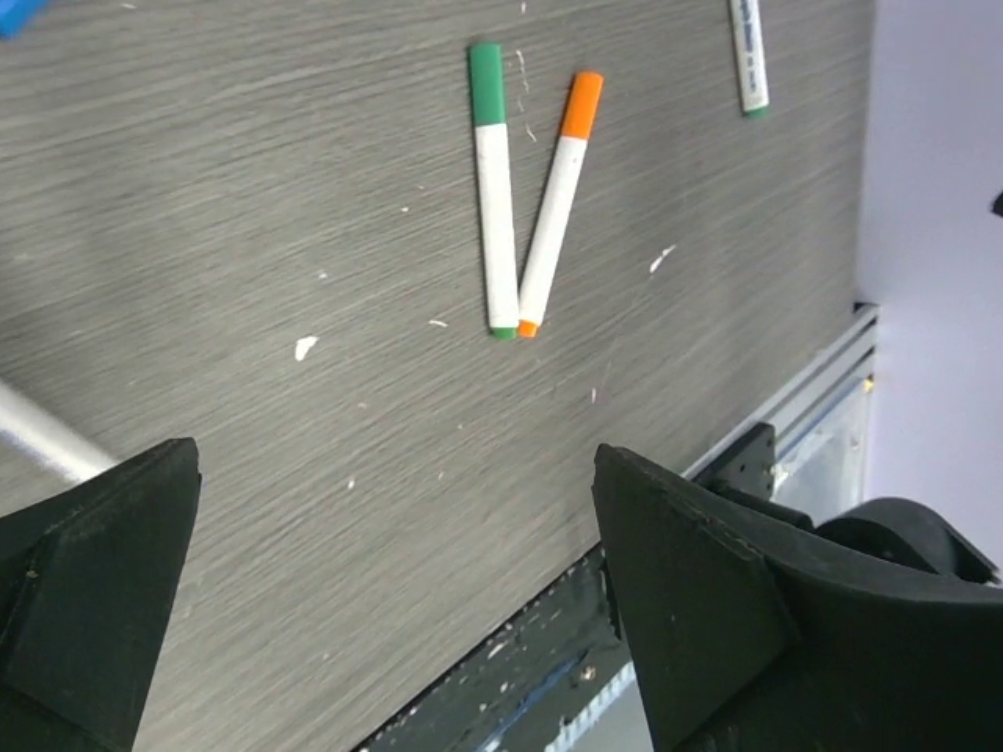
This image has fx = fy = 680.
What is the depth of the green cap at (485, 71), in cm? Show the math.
True size ≈ 3.1 cm
Endpoints: (484, 42), (489, 124)
Apparent size = √((489 - 484)² + (124 - 42)²) = 82 px
Distance from the camera = focal length × true size / apparent size = 680 × 3.1 / 82 = 25.7 cm
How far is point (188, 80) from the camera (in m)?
0.207
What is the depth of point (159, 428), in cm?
22.4
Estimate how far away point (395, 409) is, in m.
0.286
